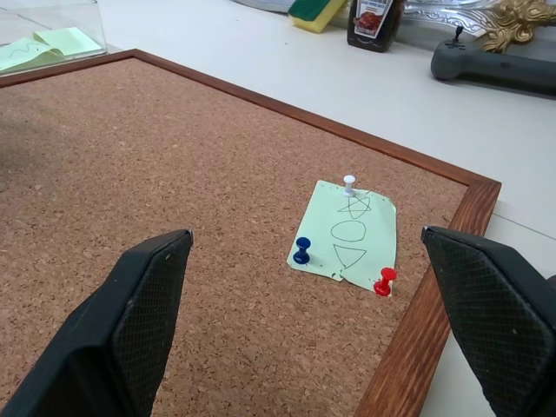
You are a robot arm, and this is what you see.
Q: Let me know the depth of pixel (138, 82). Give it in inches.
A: approximately 12.5in
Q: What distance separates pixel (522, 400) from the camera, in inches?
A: approximately 2.5in
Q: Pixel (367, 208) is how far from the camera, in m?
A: approximately 0.196m
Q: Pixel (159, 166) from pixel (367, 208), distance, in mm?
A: approximately 129mm
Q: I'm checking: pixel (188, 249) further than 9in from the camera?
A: no
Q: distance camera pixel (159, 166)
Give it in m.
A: approximately 0.214m
